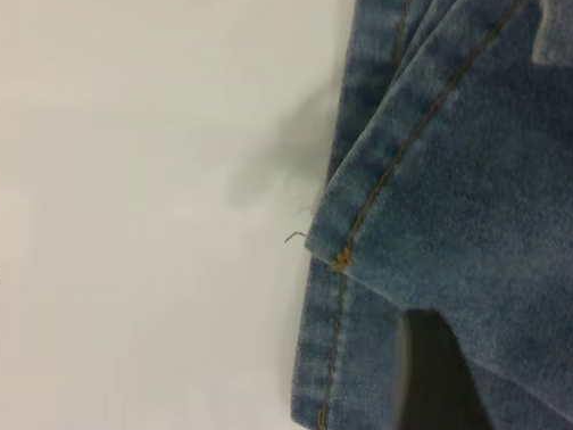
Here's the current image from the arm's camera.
Query: What's the camera's distance to the point at (382, 75)? Answer in mm.
Result: Around 220mm.
Query: Checking: how far is the point at (310, 214) from my camera right now? Answer in mm.
Result: Around 239mm.
Query: How far from the point at (399, 266) is the point at (239, 298)? Answer in mm.
Result: Around 68mm.
Query: Quick one: depth of the point at (399, 266)? Answer in mm.
Result: Around 210mm.
Query: Where along the depth axis is the point at (89, 90), counting from the camera? Answer in mm.
Result: Around 251mm.
